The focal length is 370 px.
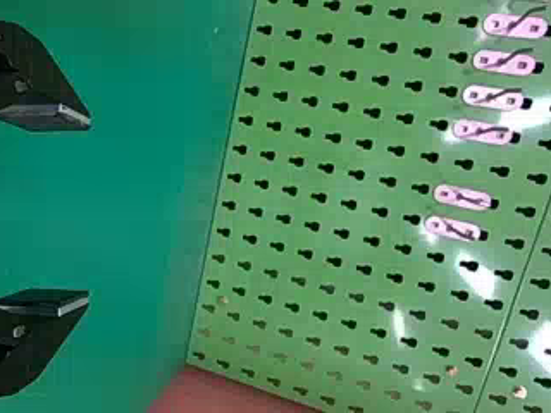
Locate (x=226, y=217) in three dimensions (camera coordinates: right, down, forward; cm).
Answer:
(-9.7, 2.2, 72.0)

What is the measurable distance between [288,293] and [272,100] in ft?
1.185

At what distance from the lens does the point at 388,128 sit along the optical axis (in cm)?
64.6

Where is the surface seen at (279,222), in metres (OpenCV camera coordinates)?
(0.006, 0.031, 0.699)

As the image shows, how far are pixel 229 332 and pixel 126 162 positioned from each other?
1.500 feet

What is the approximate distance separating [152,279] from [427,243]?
18.15 inches

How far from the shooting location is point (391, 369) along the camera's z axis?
2.273 feet

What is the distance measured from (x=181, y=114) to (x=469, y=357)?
24.73 inches

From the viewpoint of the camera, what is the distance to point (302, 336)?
2.356 ft

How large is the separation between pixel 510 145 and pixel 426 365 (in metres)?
0.402

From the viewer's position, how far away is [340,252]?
68.6 cm

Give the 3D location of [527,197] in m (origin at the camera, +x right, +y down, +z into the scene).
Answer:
(0.401, -0.015, 0.619)

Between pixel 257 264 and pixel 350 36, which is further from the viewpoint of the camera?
pixel 257 264

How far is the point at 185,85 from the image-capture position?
50.3cm

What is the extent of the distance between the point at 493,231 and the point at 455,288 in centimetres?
11.3

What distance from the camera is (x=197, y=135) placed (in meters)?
0.572

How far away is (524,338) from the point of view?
64.4cm

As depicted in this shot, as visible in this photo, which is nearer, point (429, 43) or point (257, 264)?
point (429, 43)

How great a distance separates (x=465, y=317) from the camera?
25.94 inches

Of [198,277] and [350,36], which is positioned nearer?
[350,36]

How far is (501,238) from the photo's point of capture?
63.3cm
